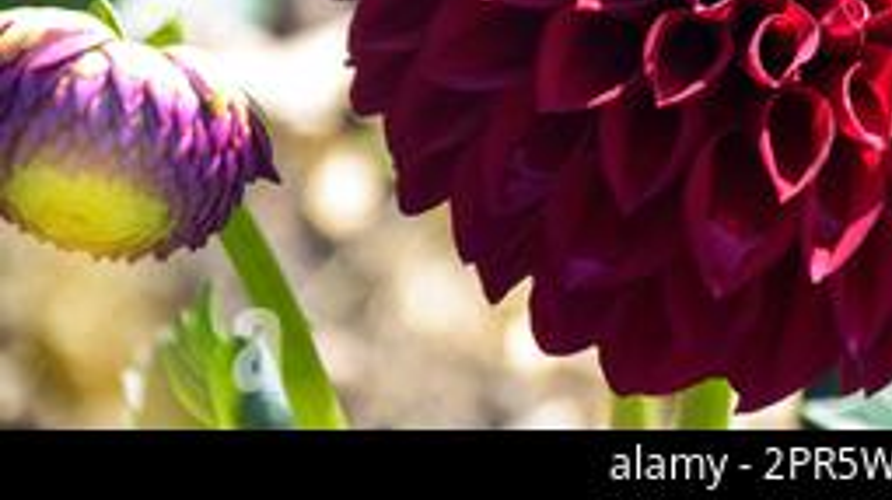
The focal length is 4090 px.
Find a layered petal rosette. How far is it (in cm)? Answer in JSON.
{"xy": [722, 61], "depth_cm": 47.1}
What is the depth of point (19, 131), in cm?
47.5
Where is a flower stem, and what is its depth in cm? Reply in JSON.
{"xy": [292, 323], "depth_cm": 52.3}
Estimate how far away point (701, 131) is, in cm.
47.3
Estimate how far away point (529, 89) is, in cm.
47.2
